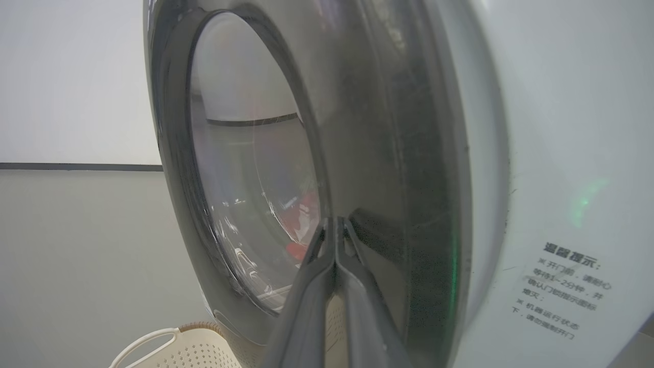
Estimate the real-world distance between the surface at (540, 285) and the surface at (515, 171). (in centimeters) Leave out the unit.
5.2

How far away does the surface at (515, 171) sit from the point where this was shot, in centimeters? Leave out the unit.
9.4

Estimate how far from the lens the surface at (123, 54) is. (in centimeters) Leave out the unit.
112.0

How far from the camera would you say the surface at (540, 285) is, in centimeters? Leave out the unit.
10.1

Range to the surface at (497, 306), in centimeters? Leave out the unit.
11.5

